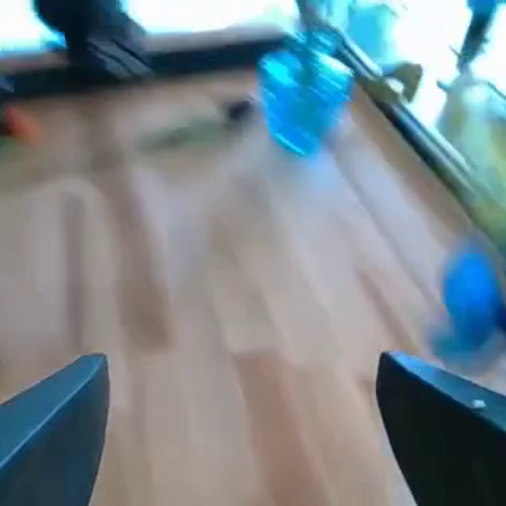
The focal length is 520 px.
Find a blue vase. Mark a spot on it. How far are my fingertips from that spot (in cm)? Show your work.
Where the fingertips would meet: pixel (254, 375), depth ≈ 10.9 cm
Blue vase: pixel (306, 80), depth ≈ 54.6 cm
Ahead = object depth − fingertip depth = 54.6 − 10.9 = 43.7 cm
Right of the fingertips ≈ 9.9 cm
Down from the fingertips ≈ -24.0 cm
Distance = √(ahead² + right² + down²) = √(43.7² + 9.9² + (-24.0)²) = 50.8 cm
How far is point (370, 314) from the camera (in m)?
0.445
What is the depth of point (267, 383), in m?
0.404
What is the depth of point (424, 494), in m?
0.089
